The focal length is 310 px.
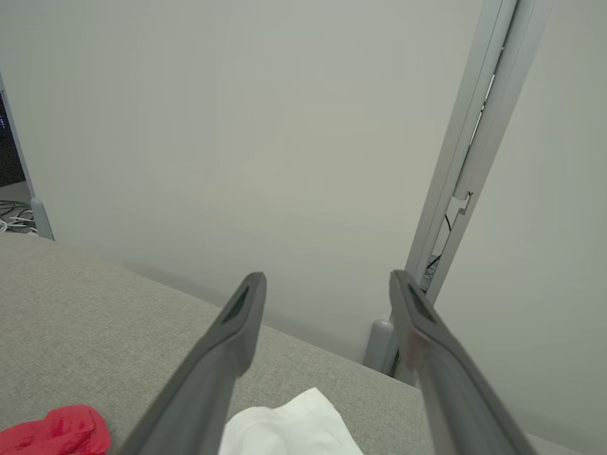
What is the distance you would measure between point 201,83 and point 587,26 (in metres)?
0.509

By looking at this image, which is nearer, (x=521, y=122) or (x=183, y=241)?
(x=521, y=122)

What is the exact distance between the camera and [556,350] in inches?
16.63

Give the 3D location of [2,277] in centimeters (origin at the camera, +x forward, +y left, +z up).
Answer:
(38.2, 36.2, -6.0)

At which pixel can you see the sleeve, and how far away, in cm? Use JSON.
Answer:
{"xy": [291, 430], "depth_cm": 25.4}

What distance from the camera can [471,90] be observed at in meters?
0.360

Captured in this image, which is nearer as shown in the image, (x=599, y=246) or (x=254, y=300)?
(x=254, y=300)

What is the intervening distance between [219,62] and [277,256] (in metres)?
0.333

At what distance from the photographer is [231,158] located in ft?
1.781

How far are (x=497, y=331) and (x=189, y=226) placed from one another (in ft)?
1.902

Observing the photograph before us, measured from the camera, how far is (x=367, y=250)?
1.628 ft

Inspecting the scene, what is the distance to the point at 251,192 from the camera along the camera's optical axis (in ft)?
1.804

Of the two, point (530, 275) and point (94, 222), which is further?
point (94, 222)

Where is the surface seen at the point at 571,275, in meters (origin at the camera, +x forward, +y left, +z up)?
(0.382, -0.350, -0.064)

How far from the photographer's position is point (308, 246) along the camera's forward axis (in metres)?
0.539

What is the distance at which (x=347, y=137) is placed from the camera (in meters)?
0.444

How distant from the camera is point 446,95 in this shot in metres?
0.372

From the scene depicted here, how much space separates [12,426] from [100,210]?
0.639 metres
